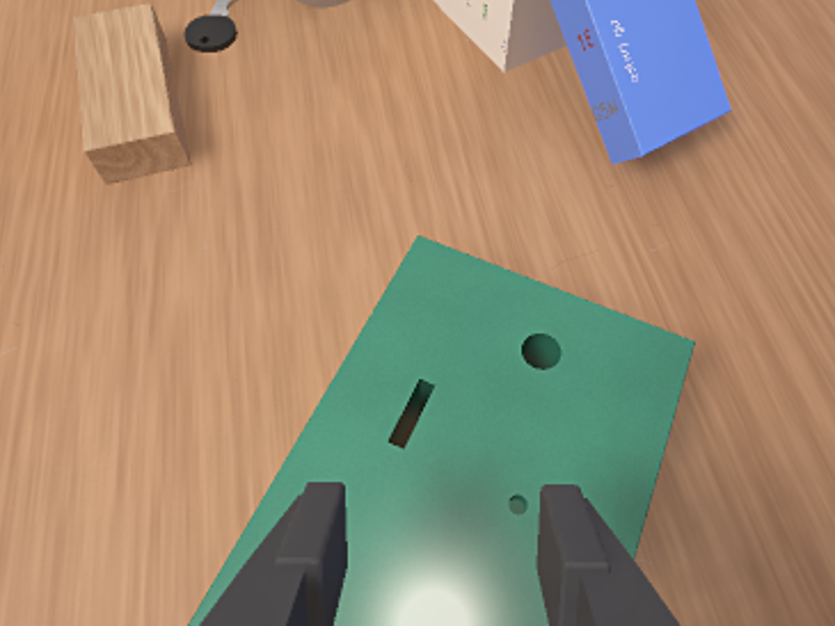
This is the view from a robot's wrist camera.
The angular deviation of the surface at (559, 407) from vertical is 90°.
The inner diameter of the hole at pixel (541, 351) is 0.4 in.
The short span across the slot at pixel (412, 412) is 0.2 in.
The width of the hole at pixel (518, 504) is 0.2 in.
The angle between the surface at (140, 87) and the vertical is 90°.
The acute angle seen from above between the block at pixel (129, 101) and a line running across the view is 72°.
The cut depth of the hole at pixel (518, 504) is 0.2 in.
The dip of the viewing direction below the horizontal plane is 61°.
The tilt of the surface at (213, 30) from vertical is 89°.
